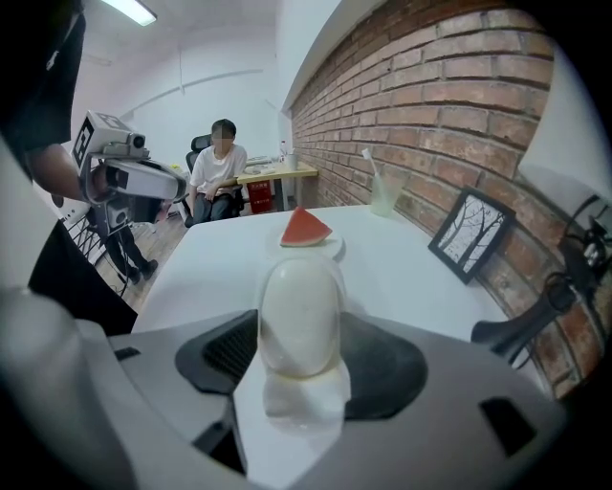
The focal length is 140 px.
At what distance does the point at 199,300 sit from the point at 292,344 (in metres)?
0.165

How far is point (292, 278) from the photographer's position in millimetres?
93

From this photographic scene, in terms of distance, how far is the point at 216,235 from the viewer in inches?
11.87

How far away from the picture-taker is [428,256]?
0.770ft

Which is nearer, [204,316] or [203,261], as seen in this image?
[204,316]

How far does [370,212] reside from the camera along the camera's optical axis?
14.96 inches

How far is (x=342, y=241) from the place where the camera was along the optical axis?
0.269 meters

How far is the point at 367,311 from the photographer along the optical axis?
0.162 meters

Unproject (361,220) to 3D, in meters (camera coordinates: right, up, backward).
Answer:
(0.149, 0.060, -0.345)

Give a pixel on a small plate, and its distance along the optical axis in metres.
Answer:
[336,247], 0.255 metres

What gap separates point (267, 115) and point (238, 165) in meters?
1.236

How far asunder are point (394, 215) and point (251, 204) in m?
1.972

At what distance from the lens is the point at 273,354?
0.286ft

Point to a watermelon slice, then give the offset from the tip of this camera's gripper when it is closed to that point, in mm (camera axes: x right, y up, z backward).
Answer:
(307,227), offset (15, 81, -133)

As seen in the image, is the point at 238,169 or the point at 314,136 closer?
the point at 314,136

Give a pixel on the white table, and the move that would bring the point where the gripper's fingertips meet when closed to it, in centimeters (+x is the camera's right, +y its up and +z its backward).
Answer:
(412, 272), offset (19.2, 0.6, -10.0)

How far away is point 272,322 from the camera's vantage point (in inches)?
3.52

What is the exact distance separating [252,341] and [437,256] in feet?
1.123

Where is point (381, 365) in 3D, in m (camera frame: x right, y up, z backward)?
(0.036, -0.056, -0.050)

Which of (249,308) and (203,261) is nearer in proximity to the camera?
(249,308)
